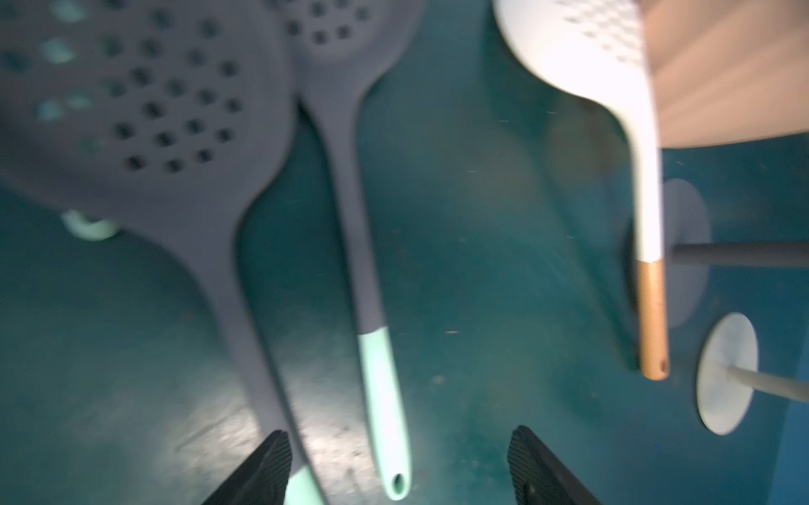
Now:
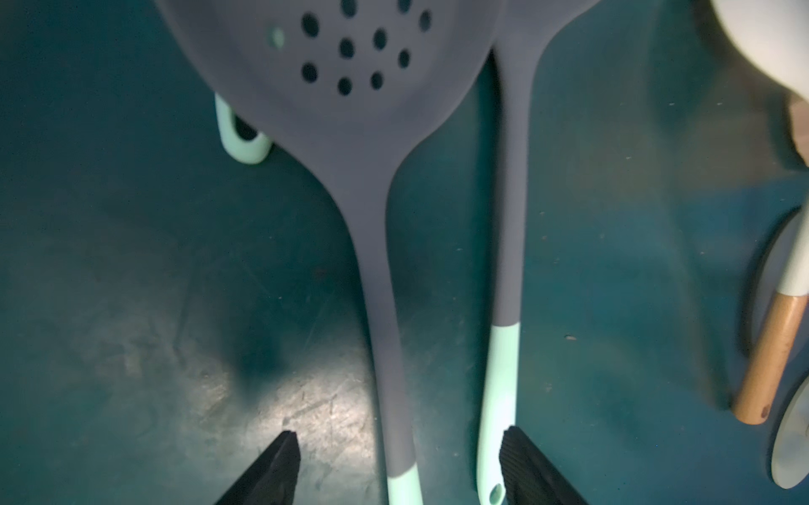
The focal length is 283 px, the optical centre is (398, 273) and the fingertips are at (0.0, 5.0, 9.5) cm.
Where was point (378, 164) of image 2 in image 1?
[215, 220]
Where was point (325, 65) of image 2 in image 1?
[148, 155]
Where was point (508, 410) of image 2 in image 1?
[391, 406]
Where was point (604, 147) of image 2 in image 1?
[449, 166]
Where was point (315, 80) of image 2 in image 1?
[138, 167]
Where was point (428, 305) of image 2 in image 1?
[298, 327]
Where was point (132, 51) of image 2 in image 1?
out of view
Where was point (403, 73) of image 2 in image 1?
[222, 145]
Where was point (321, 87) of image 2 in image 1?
[144, 172]
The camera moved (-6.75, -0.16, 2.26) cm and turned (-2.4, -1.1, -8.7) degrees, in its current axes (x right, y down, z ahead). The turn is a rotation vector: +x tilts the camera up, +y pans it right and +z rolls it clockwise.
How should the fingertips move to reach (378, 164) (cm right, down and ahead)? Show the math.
Same point in image 1: (215, 220)
Lens distortion: small
Without the rotation = (215, 220) rotated by (2.4, 1.1, 8.7) degrees = (232, 182)
Parallax in x = 232 - 378 = -146 px
Pixels from centre = 232 - 398 = -166 px
Depth = (focal length · move right - pixels from centre · move ahead) / parallax = (283 · (-6.75) - (-166) · 2.26) / (-146) = (-1910.25 - (-375.16)) / (-146) = -1535.09 / (-146) = 10.5 cm
Right of the camera ≈ -0.8 cm
Down from the camera ≈ -3.8 cm
Offset = (right, down, depth) - fingertips = (-0.8, -3.8, 10.5) - (0.0, 5.0, 9.5) = (-0.8, -8.8, 1.0) cm
If I closed now, would that point be between the fingertips? no
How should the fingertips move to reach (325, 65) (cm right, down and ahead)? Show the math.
Same point in image 1: (148, 155)
Lens distortion: small
Without the rotation = (148, 155) rotated by (2.4, 1.1, 8.7) degrees = (174, 106)
Parallax in x = 174 - 325 = -151 px
Pixels from centre = 174 - 398 = -224 px
Depth = (focal length · move right - pixels from centre · move ahead) / parallax = (283 · (-6.75) - (-224) · 2.26) / (-151) = (-1910.25 - (-506.24)) / (-151) = -1404.01 / (-151) = 9.3 cm
Right of the camera ≈ -2.4 cm
Down from the camera ≈ -6.4 cm
Offset = (right, down, depth) - fingertips = (-2.4, -6.4, 9.3) - (0.0, 5.0, 9.5) = (-2.4, -11.4, -0.2) cm
If I closed now, would that point be between the fingertips? no
